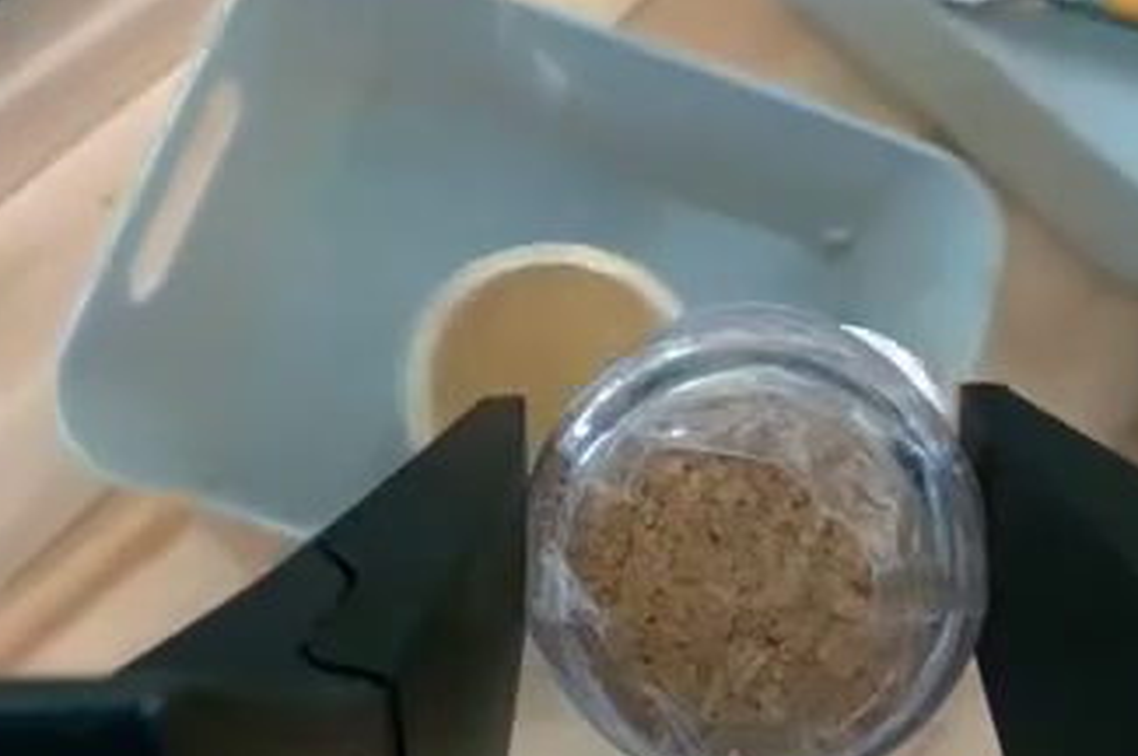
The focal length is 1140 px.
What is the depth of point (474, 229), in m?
0.34
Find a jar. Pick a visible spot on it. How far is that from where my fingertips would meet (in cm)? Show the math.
Where the fingertips would meet: at (731, 440), depth: about 11.0 cm
Jar: at (761, 565), depth: about 8.6 cm
Forward = object depth - fingertip depth = 8.6 - 11.0 = -2.4 cm
Right of the fingertips: about 0.0 cm
Down from the fingertips: about 0.5 cm
Total distance = sqrt(forward^2 + right^2 + down^2) = sqrt((-2.4)^2 + 0.0^2 + 0.5^2) = 2.5 cm
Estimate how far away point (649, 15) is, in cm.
36.8
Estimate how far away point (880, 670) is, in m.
0.08
